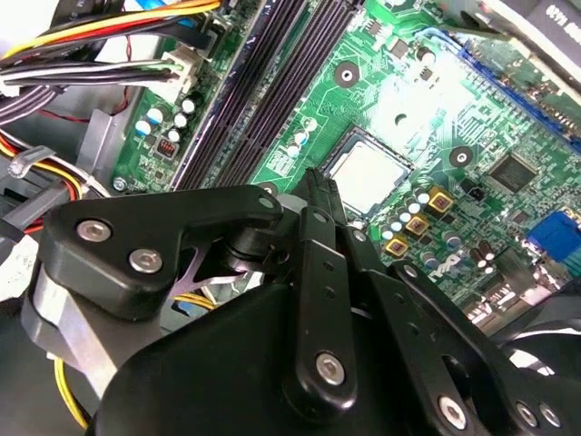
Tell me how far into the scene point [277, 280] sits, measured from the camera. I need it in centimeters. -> Roughly 10.2 cm
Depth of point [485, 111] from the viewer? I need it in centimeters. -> Roughly 17.6 cm
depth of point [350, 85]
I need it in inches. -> Roughly 6.8 in
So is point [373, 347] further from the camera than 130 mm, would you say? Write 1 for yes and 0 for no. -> 0
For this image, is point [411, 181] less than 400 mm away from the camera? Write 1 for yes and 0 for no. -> 1
